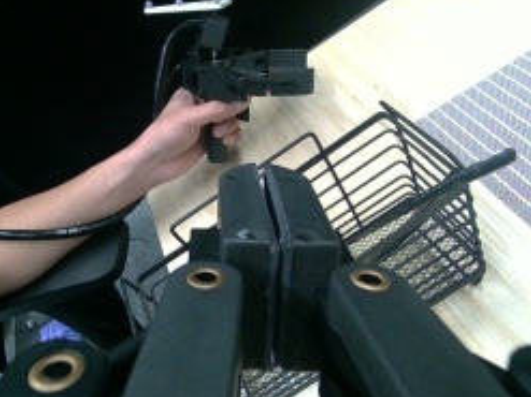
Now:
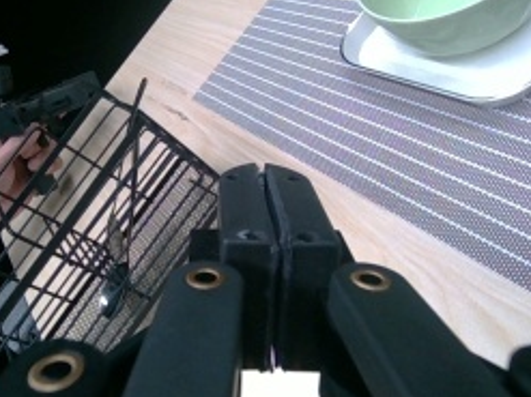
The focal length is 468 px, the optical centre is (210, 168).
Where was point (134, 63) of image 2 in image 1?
[341, 50]
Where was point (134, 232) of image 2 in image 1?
hidden
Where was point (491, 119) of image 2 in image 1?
out of view
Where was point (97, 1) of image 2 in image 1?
out of view
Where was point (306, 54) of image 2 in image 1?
out of view
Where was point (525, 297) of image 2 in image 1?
out of view
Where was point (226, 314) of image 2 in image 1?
on the gripper
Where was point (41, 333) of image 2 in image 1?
hidden
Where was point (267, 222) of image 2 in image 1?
on the gripper
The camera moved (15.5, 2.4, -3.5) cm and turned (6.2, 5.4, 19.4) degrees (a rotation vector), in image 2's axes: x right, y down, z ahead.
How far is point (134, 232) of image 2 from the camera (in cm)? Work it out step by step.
Match in image 1: hidden, so can't triangulate
Estimated depth: about 44.1 cm
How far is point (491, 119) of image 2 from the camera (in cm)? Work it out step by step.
Match in image 1: out of view, so can't triangulate
Estimated depth: about 28.8 cm
